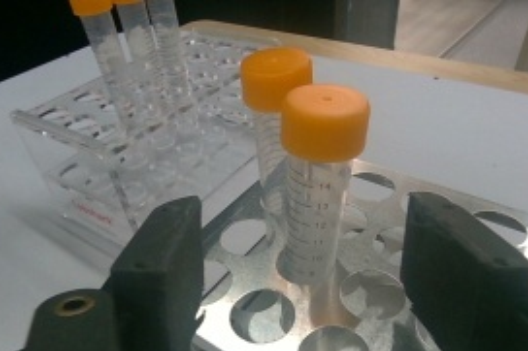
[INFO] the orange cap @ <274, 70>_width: 20 millimeters
